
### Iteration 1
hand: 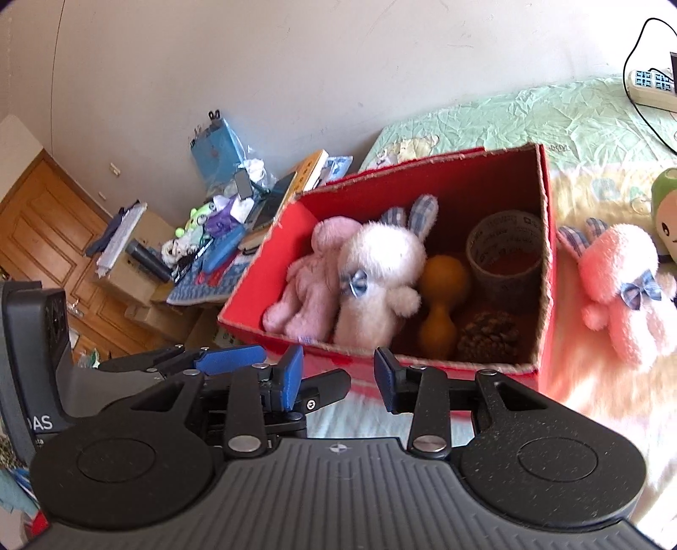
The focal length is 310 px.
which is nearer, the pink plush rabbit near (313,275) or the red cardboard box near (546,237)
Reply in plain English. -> The red cardboard box is in front.
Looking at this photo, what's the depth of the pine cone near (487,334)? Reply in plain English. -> It's 22.2 centimetres away.
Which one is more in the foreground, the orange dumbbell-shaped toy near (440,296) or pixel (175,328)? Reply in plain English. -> The orange dumbbell-shaped toy near (440,296).

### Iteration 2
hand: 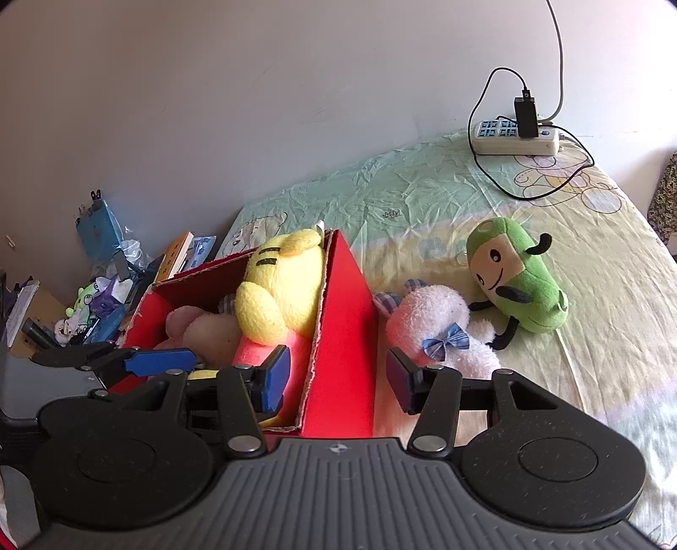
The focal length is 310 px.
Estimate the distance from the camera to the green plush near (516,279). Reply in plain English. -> Depth: 25.5 centimetres.
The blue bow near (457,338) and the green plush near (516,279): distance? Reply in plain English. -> 7.8 centimetres or so.
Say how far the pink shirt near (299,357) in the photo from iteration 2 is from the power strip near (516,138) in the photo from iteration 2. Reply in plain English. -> It comes to 50.3 centimetres.
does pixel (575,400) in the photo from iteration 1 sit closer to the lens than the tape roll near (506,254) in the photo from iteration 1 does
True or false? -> true
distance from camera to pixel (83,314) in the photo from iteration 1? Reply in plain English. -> Pixel (83,314) in the photo from iteration 1 sits about 182.6 centimetres away.
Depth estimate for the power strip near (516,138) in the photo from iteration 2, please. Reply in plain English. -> It's 44.9 centimetres away.
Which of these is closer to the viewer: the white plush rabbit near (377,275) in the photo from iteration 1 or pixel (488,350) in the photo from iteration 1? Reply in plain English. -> pixel (488,350) in the photo from iteration 1
